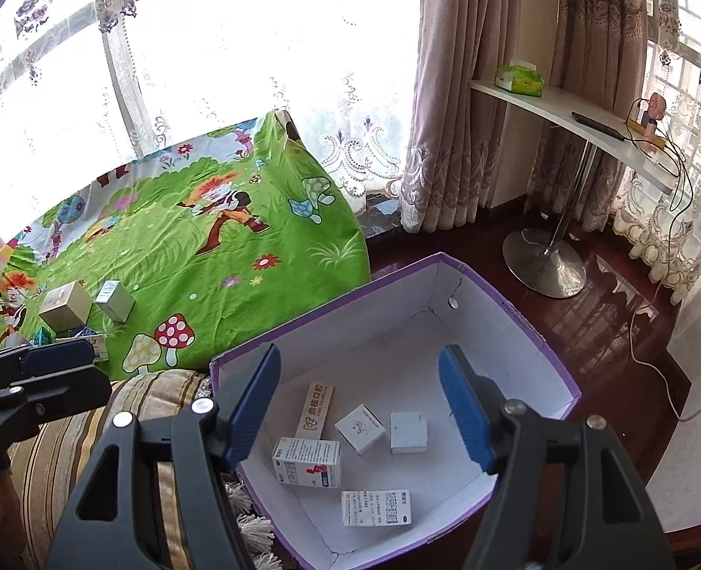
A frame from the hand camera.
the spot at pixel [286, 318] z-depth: 31.5 centimetres.
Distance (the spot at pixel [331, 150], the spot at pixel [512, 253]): 87.1 centimetres.
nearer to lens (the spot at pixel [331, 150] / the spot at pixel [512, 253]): The spot at pixel [331, 150].
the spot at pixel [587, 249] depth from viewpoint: 122.3 centimetres.
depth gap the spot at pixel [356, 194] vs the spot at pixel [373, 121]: 21.2 centimetres.
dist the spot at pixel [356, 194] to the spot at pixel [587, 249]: 126.5 centimetres.
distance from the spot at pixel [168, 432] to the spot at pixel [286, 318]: 25.1 centimetres.
